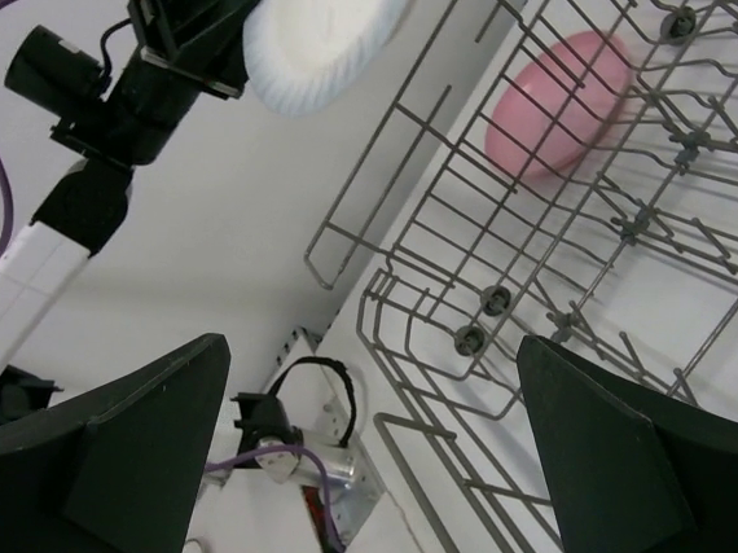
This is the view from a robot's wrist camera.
A string stretched from the spot at x=699, y=51 to the spot at x=648, y=60 would measure 47 mm.
Relative to the camera, the spot at x=510, y=99 sits at a depth of 686 mm.
The 3D distance between the spot at x=113, y=162 and the spot at x=193, y=73 comes to 122 mm.
